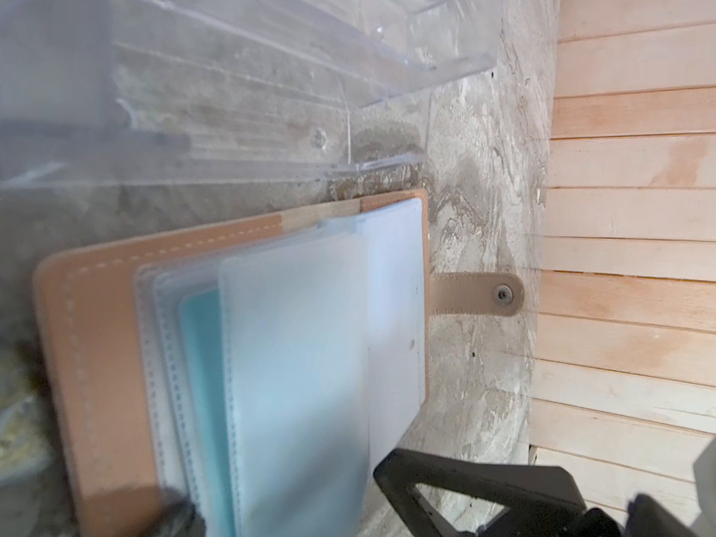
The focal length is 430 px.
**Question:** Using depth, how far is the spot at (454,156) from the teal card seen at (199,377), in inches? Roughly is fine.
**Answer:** 7

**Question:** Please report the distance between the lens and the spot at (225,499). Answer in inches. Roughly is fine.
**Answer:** 4

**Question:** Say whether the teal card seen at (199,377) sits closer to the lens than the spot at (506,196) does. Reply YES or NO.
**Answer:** YES

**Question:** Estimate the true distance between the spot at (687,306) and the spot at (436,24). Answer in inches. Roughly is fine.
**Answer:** 22

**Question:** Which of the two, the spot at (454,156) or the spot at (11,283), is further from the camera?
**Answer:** spot at (454,156)

